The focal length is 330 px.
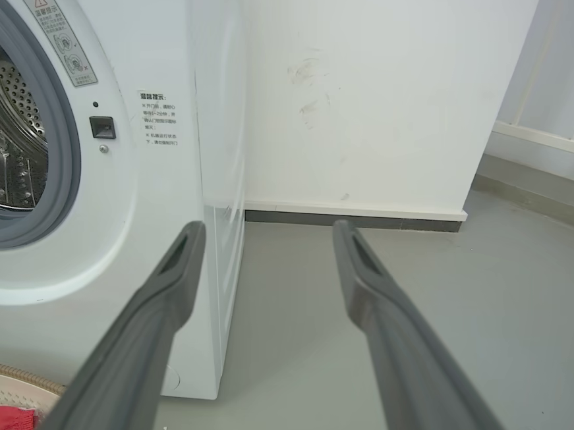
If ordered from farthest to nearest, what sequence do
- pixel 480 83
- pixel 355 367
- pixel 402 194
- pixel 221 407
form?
1. pixel 402 194
2. pixel 480 83
3. pixel 355 367
4. pixel 221 407

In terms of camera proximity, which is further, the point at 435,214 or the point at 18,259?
the point at 435,214

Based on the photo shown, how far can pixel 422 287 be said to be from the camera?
0.85 meters

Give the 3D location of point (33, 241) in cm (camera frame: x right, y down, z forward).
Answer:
(-32.4, 3.4, 39.0)

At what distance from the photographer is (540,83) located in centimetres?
129.0

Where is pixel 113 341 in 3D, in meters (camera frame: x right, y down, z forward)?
(-0.037, 0.027, 0.067)

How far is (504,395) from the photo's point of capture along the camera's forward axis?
2.011ft

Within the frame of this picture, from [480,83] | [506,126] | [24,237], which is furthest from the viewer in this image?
[506,126]

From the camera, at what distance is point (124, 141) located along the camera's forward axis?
318 millimetres

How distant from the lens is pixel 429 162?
3.141 feet

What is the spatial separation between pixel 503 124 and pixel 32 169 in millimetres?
1653

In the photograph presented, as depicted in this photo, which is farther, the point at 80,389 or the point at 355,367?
the point at 355,367

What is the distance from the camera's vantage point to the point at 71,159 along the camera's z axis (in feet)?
1.08

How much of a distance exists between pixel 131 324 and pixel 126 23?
269 mm

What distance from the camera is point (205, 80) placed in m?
0.32

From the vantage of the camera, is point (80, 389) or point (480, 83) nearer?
point (80, 389)

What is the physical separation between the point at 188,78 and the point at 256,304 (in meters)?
0.59

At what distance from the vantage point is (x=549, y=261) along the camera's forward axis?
96.8 centimetres

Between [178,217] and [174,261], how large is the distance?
0.874 feet

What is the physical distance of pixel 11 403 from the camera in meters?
0.44

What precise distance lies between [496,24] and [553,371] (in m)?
0.78

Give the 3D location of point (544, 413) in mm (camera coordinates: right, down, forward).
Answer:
(456, 353, 586)

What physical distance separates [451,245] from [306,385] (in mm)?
652
